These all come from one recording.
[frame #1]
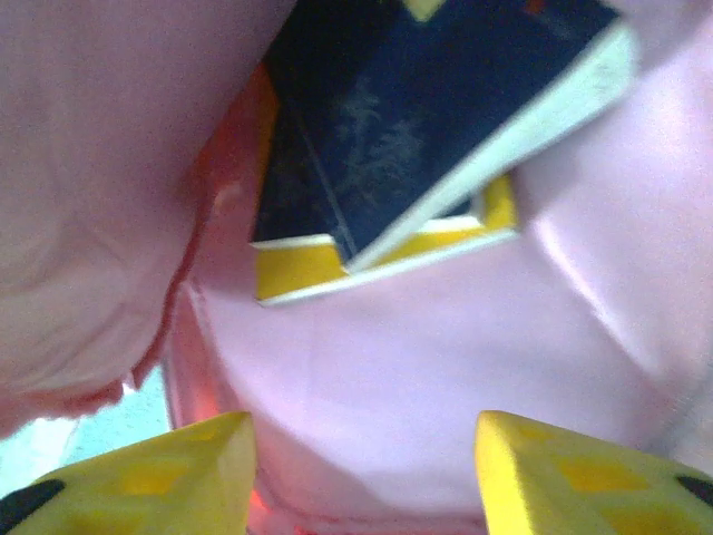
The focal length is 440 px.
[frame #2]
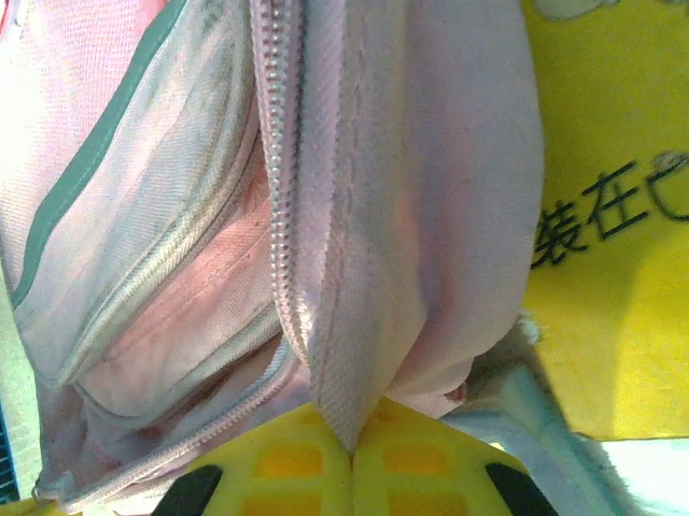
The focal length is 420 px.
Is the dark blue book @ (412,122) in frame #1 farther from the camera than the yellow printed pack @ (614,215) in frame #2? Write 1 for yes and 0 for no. 1
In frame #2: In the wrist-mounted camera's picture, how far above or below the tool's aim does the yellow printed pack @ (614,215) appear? up: 36 millimetres
